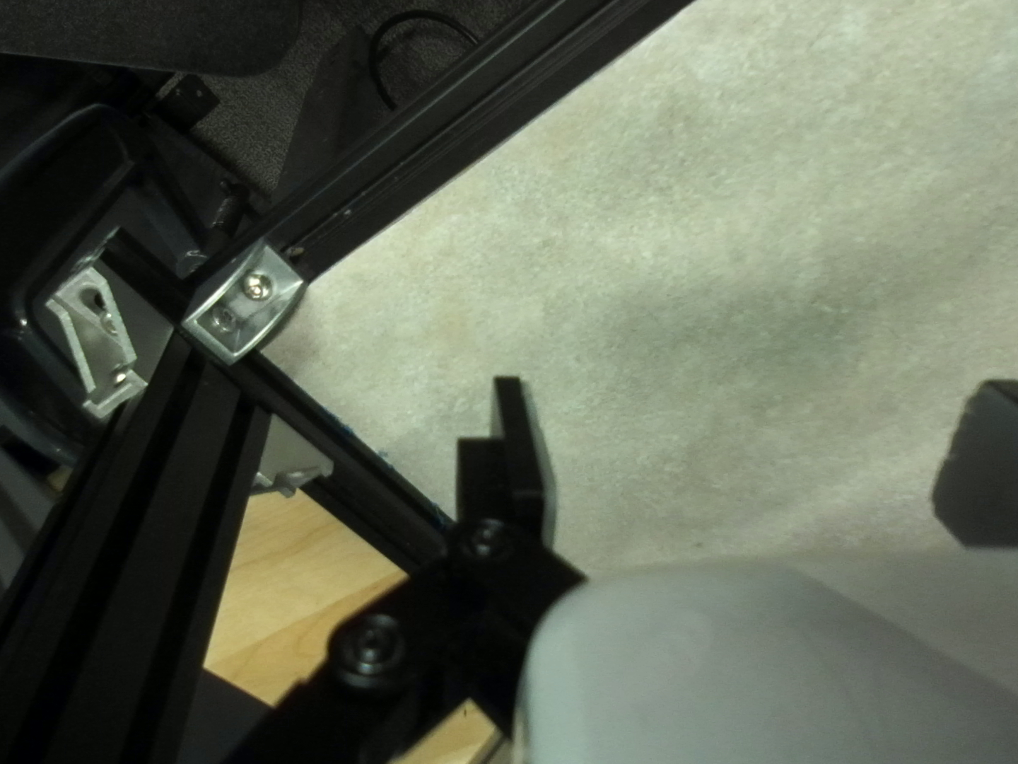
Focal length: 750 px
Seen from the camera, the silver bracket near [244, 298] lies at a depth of 22.6 cm.
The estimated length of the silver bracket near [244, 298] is 3.5 cm.
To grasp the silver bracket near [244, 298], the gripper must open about 2.3 cm.
